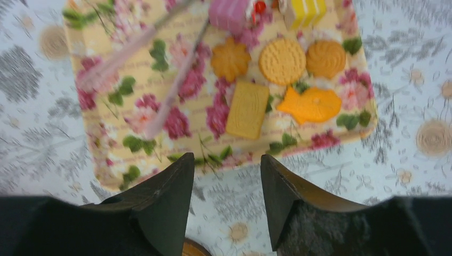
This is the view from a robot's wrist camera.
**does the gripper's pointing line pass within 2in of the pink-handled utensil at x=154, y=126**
No.

